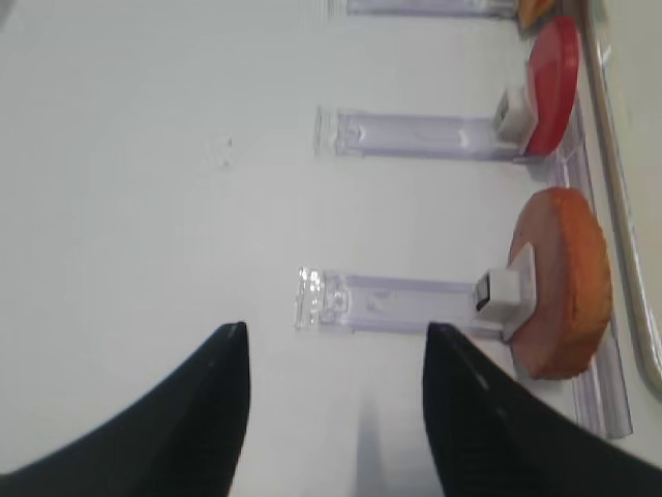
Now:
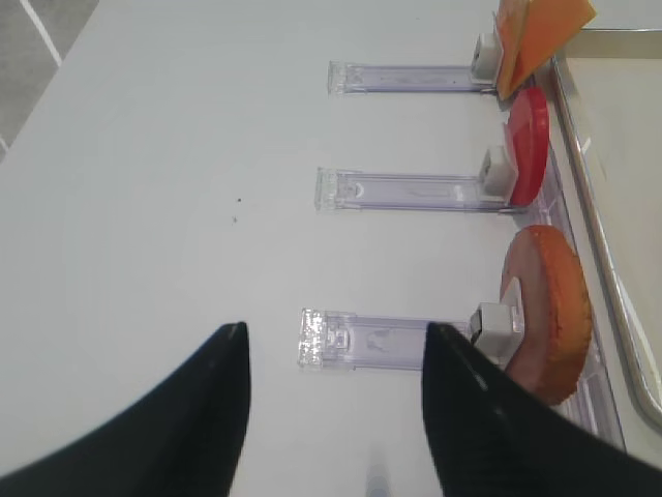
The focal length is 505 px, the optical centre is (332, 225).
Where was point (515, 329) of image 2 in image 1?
[525, 299]
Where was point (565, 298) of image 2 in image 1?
[585, 278]
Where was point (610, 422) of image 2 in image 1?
[616, 392]
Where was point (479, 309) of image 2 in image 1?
[487, 275]
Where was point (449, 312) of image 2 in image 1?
[455, 274]
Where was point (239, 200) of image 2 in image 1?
[230, 144]
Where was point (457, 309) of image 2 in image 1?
[464, 272]
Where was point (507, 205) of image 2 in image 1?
[522, 154]
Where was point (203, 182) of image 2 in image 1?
[190, 123]
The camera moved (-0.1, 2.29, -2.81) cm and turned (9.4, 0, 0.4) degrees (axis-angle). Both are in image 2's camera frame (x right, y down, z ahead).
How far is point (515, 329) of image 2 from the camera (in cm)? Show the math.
In image 1: (525, 299)
Lens distortion: small
With the camera's turn undone = (525, 299) rotated by (-9.4, 0, -0.4) degrees = (533, 385)
Disparity in y = 385 - 329 = 56 px
Pixels from centre = 385 - 225 = 160 px
Depth = (focal length * move down - pixels from centre * move ahead) / disparity = (505 * 2.29 - 160 * (-2.81)) / 56 = (1156.45 - (-449.6)) / 56 = 1606.05 / 56 = 28.7 cm
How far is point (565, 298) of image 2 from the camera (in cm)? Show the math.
In image 1: (585, 278)
Lens distortion: small
With the camera's turn undone = (585, 278) rotated by (-9.4, 0, -0.4) degrees = (594, 362)
Disparity in y = 362 - 298 = 64 px
Pixels from centre = 362 - 225 = 137 px
Depth = (focal length * move down - pixels from centre * move ahead) / disparity = (505 * 2.29 - 137 * (-2.81)) / 64 = (1156.45 - (-384.97)) / 64 = 1541.42 / 64 = 24.1 cm
